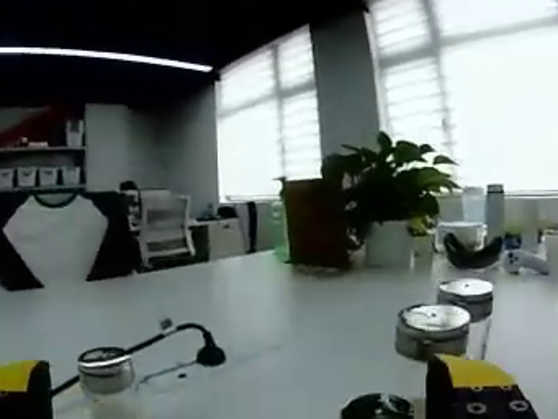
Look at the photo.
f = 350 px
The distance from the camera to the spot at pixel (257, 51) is 12.4 feet.
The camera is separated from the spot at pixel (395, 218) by 3.0 feet.
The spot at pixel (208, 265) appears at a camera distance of 3.4 feet.
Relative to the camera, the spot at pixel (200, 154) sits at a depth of 15.3 feet.
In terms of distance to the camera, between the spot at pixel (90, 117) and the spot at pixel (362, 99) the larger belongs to the spot at pixel (90, 117).
